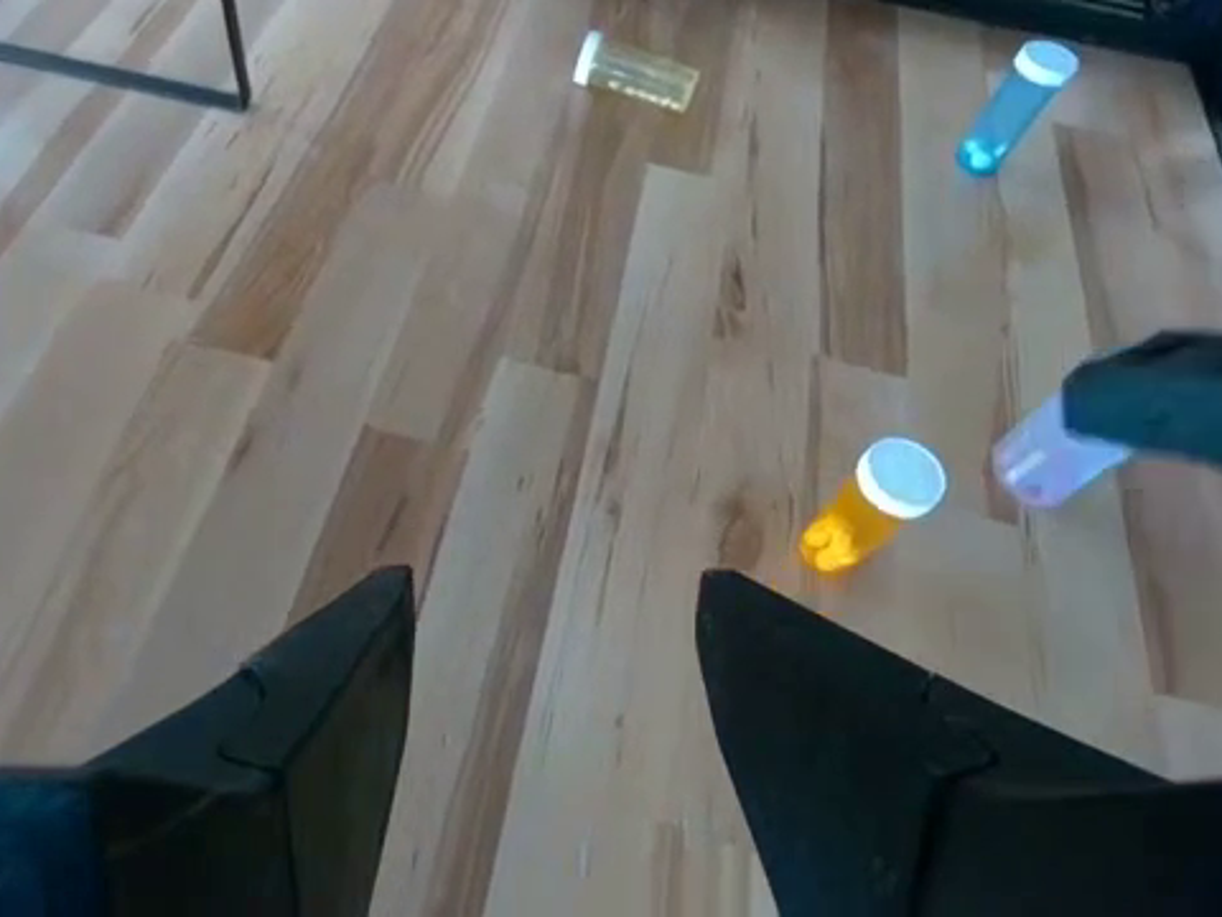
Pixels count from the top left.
Pushing the white cap located at (902, 475) to the blue bottle located at (1047, 64) moves it, in depth from the camera, farther
Toward the white cap located at (902, 475), the blue bottle located at (1047, 64) must move in the image in this vertical direction: down.
